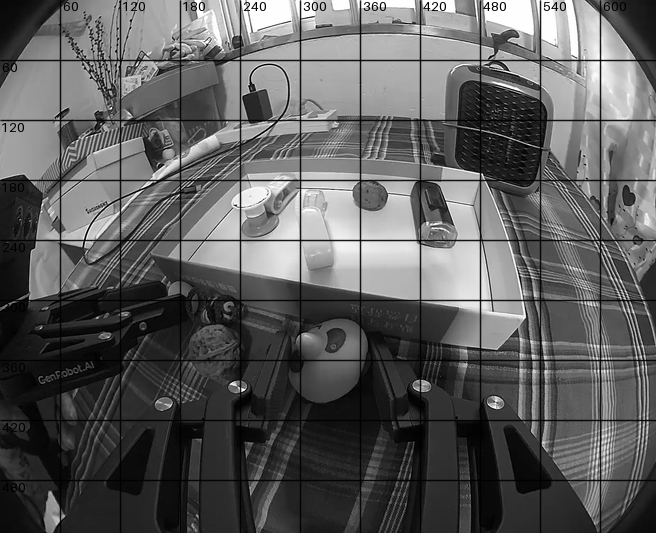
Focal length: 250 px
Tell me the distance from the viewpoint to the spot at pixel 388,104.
about 0.460 meters
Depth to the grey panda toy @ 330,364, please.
about 0.104 meters
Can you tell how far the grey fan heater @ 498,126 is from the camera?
about 0.166 meters
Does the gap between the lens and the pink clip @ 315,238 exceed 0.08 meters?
yes
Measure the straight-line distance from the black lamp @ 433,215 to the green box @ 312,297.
about 0.107 meters
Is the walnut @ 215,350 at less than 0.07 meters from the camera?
no
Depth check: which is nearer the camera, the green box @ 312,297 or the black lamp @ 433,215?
the green box
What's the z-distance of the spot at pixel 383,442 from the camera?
about 0.098 meters
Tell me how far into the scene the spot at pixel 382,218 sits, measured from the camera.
about 0.200 meters
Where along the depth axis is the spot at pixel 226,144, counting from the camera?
about 0.438 meters
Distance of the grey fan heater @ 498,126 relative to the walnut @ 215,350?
about 0.288 meters
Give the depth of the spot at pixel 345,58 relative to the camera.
about 0.404 meters
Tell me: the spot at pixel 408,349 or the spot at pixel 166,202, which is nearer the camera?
the spot at pixel 408,349
